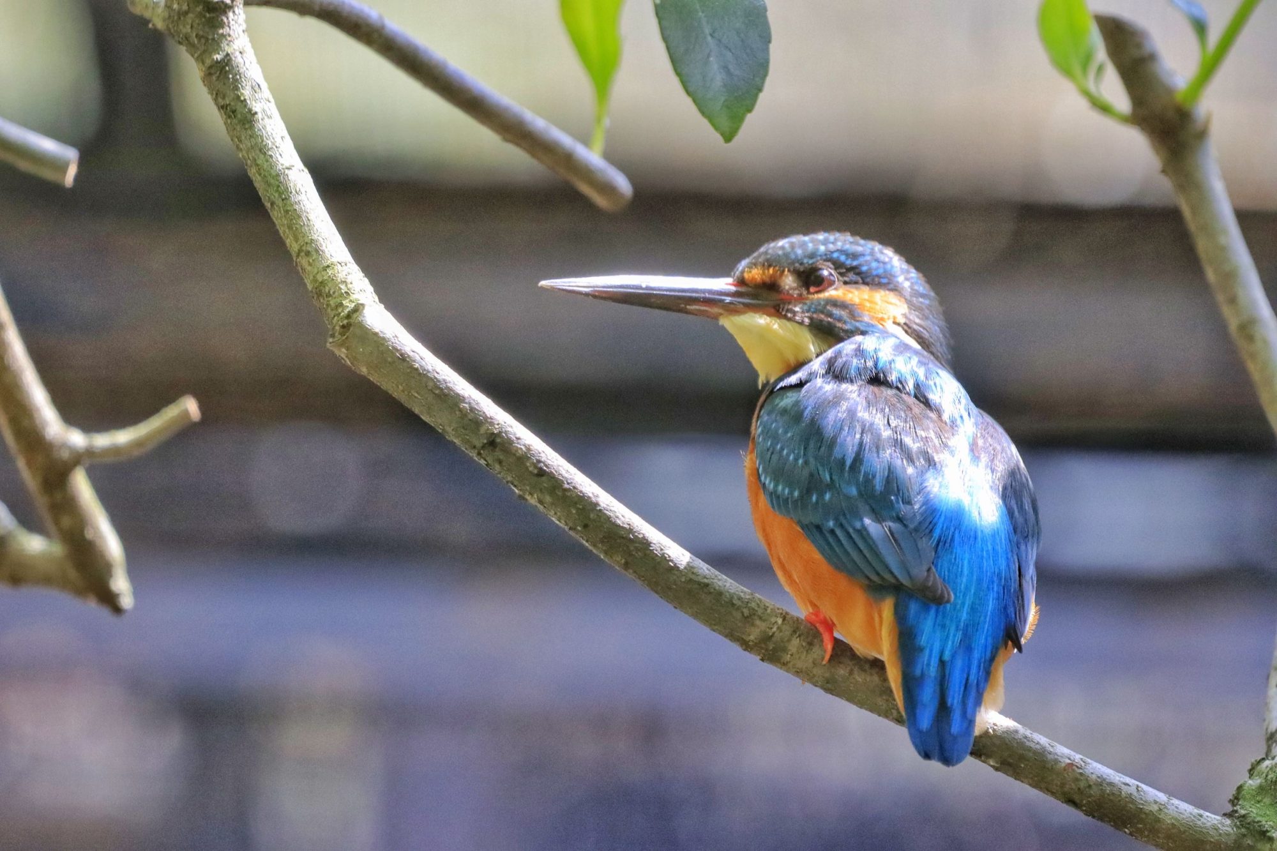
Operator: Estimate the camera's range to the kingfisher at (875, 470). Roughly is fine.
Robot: 34 cm.
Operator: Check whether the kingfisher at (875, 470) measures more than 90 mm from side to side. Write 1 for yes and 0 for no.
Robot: 0
